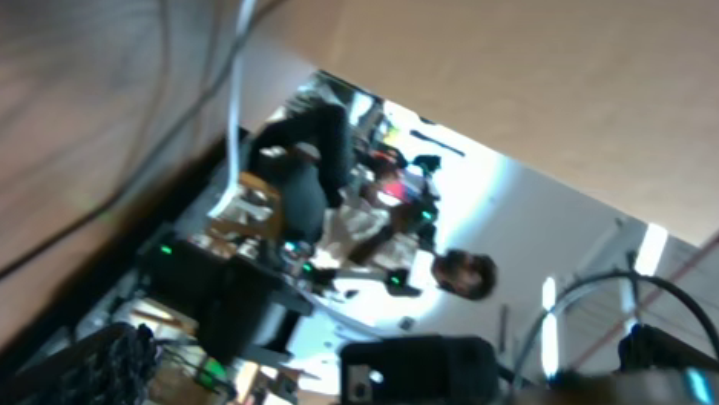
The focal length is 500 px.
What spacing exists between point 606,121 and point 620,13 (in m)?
0.177

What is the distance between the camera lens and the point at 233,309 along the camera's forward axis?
44.1 cm

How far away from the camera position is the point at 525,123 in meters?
0.833

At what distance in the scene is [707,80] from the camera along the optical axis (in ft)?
2.310

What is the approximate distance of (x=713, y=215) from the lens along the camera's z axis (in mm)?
820

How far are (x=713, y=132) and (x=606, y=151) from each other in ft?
0.521

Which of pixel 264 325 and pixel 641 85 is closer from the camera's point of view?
pixel 264 325

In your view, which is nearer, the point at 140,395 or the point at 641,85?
the point at 140,395

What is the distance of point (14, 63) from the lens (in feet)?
0.826

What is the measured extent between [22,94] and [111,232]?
7.51 inches

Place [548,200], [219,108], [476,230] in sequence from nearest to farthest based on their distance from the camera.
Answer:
[219,108] < [548,200] < [476,230]

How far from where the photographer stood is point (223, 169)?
58.0 centimetres

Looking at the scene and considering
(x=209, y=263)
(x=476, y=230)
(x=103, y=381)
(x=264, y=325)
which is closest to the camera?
(x=103, y=381)

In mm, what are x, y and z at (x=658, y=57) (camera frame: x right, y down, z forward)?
(448, -217, 707)

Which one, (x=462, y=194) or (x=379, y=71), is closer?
(x=379, y=71)

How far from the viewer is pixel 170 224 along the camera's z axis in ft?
1.624

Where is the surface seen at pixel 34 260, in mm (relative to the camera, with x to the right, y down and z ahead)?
(-219, 38, 350)

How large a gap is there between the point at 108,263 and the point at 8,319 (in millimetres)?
97

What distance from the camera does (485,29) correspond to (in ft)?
2.508

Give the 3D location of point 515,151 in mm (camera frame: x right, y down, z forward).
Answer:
(278, -91, 866)

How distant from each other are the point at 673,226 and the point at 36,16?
3.115 ft

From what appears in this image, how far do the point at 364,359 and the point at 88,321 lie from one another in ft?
0.987

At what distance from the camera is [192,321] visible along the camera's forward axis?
457 millimetres
